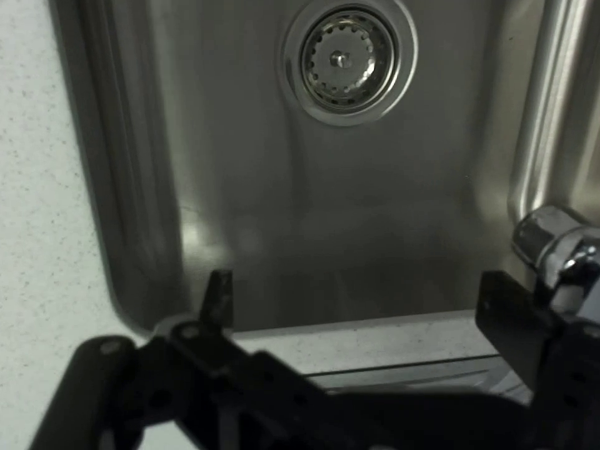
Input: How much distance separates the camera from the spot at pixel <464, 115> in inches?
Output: 17
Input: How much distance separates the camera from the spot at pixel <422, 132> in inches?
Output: 17
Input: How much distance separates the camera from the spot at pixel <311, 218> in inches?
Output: 17
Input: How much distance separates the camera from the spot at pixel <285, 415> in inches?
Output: 3
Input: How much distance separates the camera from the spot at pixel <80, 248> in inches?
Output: 10
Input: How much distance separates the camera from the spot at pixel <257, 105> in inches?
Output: 15
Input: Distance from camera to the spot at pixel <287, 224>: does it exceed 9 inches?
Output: Yes
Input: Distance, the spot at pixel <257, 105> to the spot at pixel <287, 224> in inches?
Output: 4
